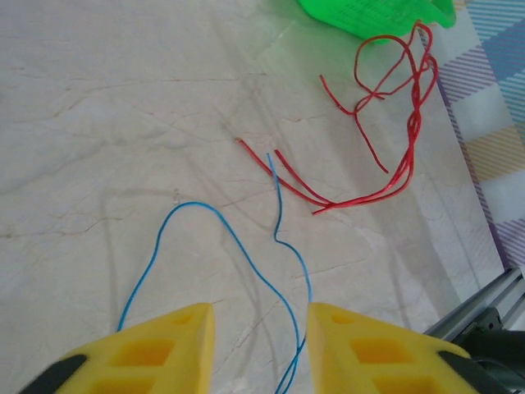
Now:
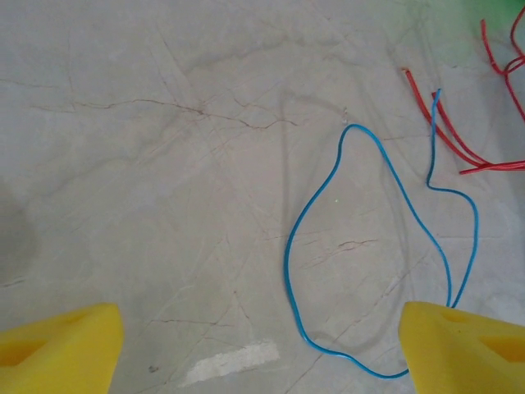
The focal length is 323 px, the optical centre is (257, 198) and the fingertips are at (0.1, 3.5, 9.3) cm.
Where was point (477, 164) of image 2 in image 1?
[323, 205]
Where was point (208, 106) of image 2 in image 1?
[17, 228]
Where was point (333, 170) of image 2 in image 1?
[156, 251]
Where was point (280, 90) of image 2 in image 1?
[101, 192]
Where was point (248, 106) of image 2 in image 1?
[65, 216]
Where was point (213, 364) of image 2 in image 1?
out of view
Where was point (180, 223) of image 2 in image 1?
out of view
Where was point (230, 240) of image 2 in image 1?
[51, 344]
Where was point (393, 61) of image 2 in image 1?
[228, 132]
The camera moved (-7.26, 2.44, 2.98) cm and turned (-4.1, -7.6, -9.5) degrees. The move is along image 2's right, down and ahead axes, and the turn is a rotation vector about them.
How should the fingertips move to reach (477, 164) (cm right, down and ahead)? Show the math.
Same point in image 1: (323, 205)
Lens distortion: small
With the camera's turn undone = (323, 205) rotated by (4.1, 7.6, 9.5) degrees = (369, 197)
Disparity in x = 369 - 477 = -108 px
Pixels from centre = 369 - 257 = 112 px
Depth = (focal length · move right - pixels from centre · move ahead) / disparity = (323 · (-7.26) - 112 · 2.98) / (-108) = (-2344.98 - 333.76) / (-108) = -2678.74 / (-108) = 24.8 cm
Right of the camera ≈ 17.1 cm
Down from the camera ≈ -2.6 cm
From the fingertips = (right, down, depth) - fingertips = (17.1, -2.6, 24.8) - (0.1, 3.5, 9.3) = (17.0, -6.1, 15.5) cm
Would the fingertips close on that exact spot? no
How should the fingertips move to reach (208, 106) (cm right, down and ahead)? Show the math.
Same point in image 1: (17, 228)
Lens distortion: small
With the camera's turn undone = (17, 228) rotated by (4.1, 7.6, 9.5) degrees = (78, 170)
Disparity in x = 78 - 208 = -130 px
Pixels from centre = 78 - 257 = -179 px
Depth = (focal length · move right - pixels from centre · move ahead) / disparity = (323 · (-7.26) - (-179) · 2.98) / (-130) = (-2344.98 - (-533.42)) / (-130) = -1811.56 / (-130) = 13.9 cm
Right of the camera = (x - centre x) · depth / focal length = (208 - 257) · 13.9 / 323 = -2.1 cm
Down from the camera = (y - centre y) · depth / focal length = (106 - 198) · 13.9 / 323 = -4.0 cm
From the fingertips = (right, down, depth) - fingertips = (-2.1, -4.0, 13.9) - (0.1, 3.5, 9.3) = (-2.2, -7.5, 4.6) cm
Would the fingertips close on that exact spot? no
